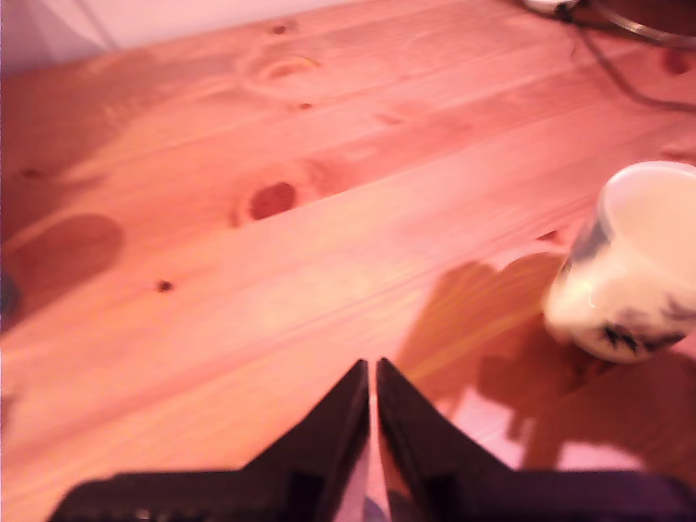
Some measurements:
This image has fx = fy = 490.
[request] Determine whether the mug near x=636, y=266 is located at a distance greater than 34 cm from the camera. True or false?
[reply] false
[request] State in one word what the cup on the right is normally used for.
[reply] Drinking
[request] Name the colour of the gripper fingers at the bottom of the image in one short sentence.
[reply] The gripper fingers are black.
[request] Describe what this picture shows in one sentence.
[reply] A dark gripper points down at a knotty wooden surface, with a pale patterned cup on the right and a dark cable near the top right corner.
